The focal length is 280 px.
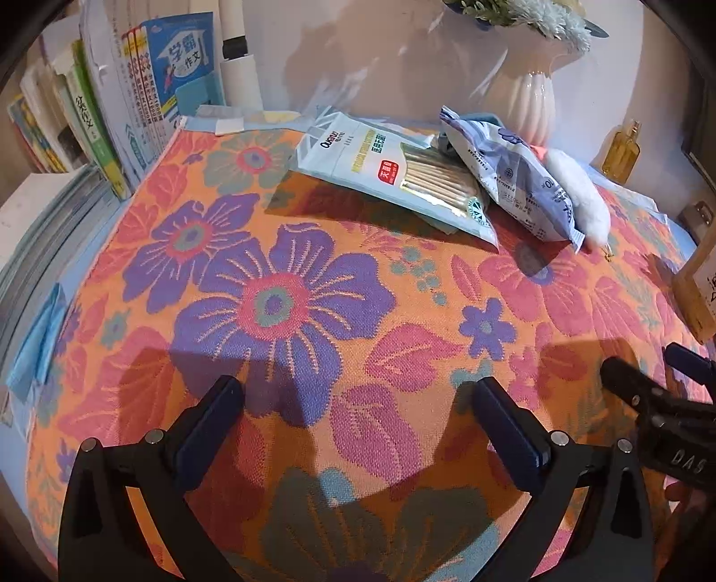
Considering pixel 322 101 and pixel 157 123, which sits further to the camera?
pixel 322 101

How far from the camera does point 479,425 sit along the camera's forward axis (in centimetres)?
10.0

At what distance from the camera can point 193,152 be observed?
0.222m

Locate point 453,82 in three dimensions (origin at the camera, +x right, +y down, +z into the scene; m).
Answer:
(0.138, -0.304, 0.278)

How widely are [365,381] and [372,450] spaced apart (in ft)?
0.097

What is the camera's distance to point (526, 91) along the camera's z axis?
182mm

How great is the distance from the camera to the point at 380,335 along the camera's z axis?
0.411 ft

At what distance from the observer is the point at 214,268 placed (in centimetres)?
14.9

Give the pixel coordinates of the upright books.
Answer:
(138, 88)

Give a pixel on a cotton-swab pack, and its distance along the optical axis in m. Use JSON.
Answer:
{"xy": [394, 175], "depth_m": 0.153}

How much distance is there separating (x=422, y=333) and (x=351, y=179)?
0.300ft

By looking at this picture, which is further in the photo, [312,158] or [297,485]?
[312,158]

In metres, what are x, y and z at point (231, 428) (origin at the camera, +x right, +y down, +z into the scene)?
(-0.052, 0.054, 0.098)

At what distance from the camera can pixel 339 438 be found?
0.098 meters

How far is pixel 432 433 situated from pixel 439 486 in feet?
0.076

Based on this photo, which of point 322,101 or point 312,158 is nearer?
point 312,158

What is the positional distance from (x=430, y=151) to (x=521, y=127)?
137 millimetres

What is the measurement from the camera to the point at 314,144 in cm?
15.4

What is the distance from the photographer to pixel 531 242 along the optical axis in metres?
0.166
